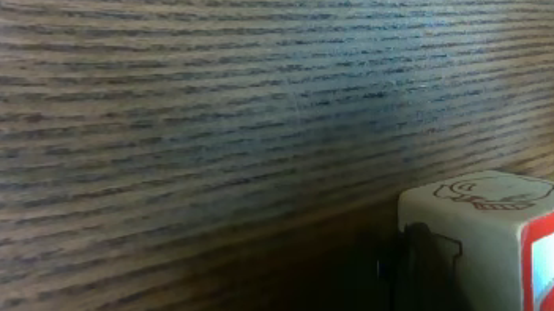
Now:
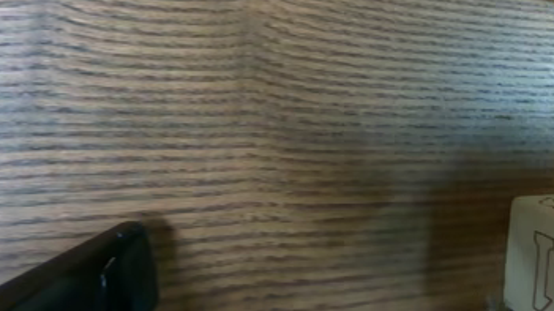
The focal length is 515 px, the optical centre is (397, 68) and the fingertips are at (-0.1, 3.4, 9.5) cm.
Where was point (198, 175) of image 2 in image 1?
out of view
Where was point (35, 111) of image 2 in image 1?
out of view
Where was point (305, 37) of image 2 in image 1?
[34, 10]
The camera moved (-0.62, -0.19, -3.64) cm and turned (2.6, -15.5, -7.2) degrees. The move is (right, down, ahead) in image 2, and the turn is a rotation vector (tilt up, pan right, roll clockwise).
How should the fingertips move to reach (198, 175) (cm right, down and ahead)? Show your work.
Match in image 1: out of view, so can't triangulate
Depth: about 10.3 cm
Right of the camera = (x - centre x) * depth / focal length = (198 - 397) * 10.3 / 515 = -4.0 cm
Down from the camera = (y - centre y) * depth / focal length = (175 - 68) * 10.3 / 515 = 2.1 cm
Offset = (right, down, depth) - fingertips = (-4.0, 2.1, 10.3) - (-0.1, 3.4, 9.5) = (-3.9, -1.3, 0.8) cm
Between the fingers? maybe
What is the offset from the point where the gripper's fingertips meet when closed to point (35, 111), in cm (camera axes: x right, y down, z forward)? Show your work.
Match in image 1: out of view, so can't triangulate
Depth: about 9.1 cm
Right of the camera = (x - centre x) * depth / focal length = (35 - 397) * 9.1 / 515 = -6.4 cm
Down from the camera = (y - centre y) * depth / focal length = (111 - 68) * 9.1 / 515 = 0.8 cm
Offset = (right, down, depth) - fingertips = (-6.4, 0.8, 9.1) - (-0.1, 3.4, 9.5) = (-6.3, -2.6, -0.4) cm
Between the fingers? no
